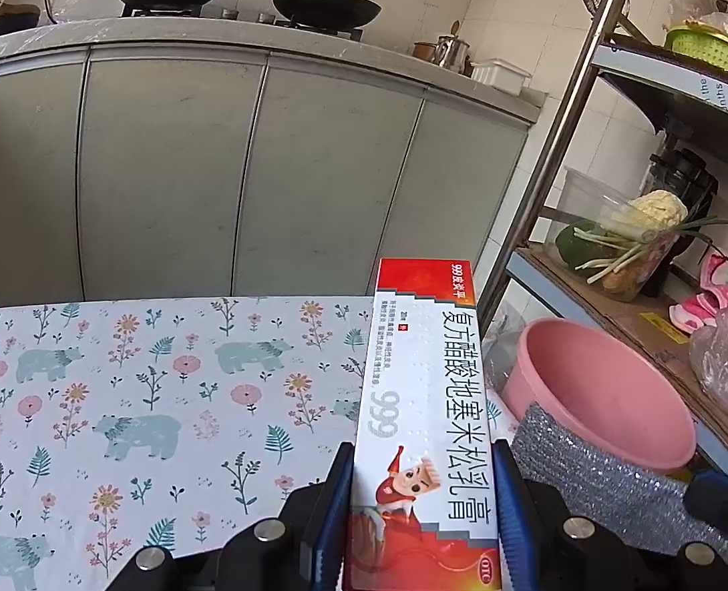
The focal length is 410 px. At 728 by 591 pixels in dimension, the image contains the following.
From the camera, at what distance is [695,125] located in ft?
2.068

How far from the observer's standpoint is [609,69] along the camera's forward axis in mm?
482

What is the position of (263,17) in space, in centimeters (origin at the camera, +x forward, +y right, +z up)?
(80.0, -26.2, 66.6)

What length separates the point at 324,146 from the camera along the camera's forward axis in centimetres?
92.8

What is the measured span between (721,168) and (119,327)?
3.418ft

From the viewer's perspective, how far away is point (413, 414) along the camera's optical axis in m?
0.120

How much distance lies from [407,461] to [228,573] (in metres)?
0.060

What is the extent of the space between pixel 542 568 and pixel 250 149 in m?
0.934

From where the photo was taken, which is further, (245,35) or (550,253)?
(245,35)

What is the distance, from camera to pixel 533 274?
62.6cm

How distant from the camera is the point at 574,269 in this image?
0.581 meters

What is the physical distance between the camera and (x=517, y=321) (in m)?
1.115

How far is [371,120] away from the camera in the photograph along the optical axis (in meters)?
0.932

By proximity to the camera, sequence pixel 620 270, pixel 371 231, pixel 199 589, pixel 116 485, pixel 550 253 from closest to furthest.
pixel 199 589 → pixel 116 485 → pixel 620 270 → pixel 550 253 → pixel 371 231

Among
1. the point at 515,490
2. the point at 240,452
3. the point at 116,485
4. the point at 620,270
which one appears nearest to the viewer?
the point at 515,490

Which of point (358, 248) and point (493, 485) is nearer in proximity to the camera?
point (493, 485)

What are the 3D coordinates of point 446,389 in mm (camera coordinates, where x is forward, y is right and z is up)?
(126, 26, -30)

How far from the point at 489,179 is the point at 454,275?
1094 millimetres

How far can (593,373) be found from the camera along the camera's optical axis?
1.488ft

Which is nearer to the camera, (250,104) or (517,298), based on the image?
(250,104)

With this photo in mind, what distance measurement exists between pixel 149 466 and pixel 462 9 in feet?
5.774

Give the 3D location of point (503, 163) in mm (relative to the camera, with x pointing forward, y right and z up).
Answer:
(1142, 401, 405)

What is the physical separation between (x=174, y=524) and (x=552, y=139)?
2.254 feet
